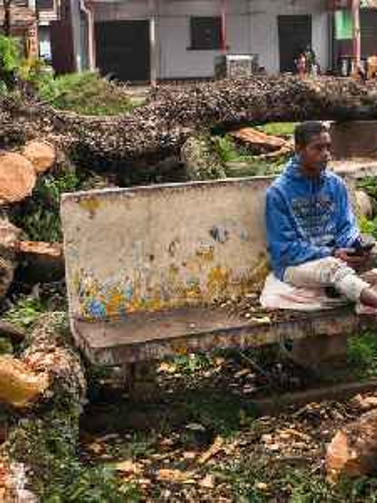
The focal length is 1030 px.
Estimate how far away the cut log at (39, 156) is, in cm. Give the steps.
Opposite edges: (28, 141), (50, 168)
Actual size: about 30.0 cm
Size in pixels = sqrt((50 - 28)^2 + (168 - 141)^2) = 35 px
Distance = focal length * actual size / size in pixels = 1030 * 30.0 / 35 = 882.9 cm
